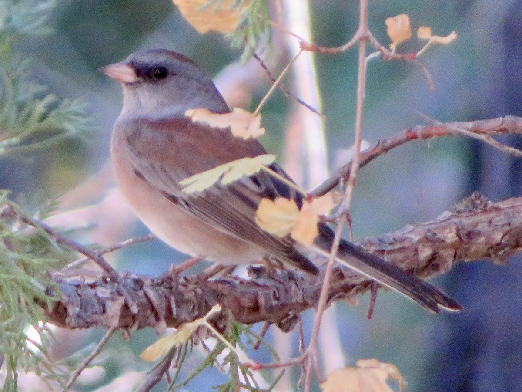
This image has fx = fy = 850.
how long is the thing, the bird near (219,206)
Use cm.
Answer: about 14.0 cm
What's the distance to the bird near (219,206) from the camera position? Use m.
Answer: about 0.268 m
